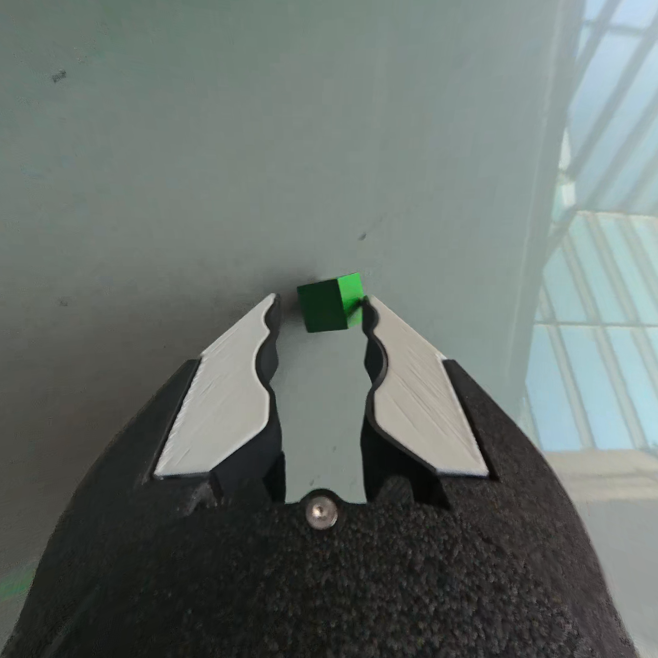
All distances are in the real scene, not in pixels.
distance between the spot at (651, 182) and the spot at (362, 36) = 19.8 cm
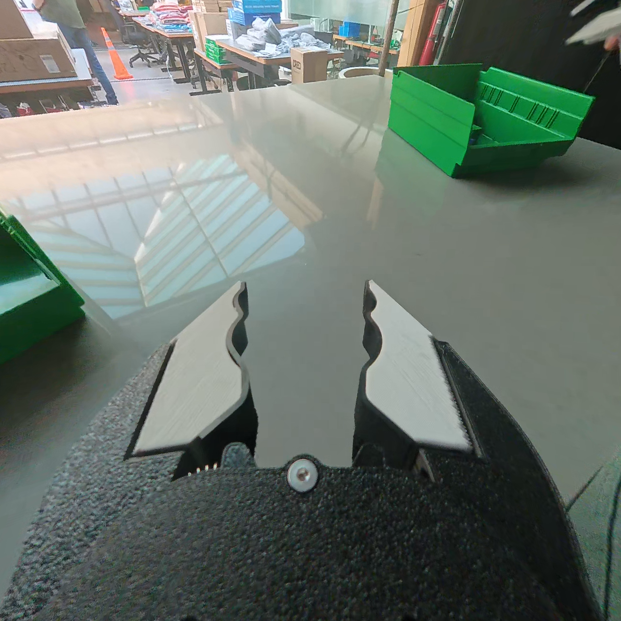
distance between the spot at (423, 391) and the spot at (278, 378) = 15.9 cm
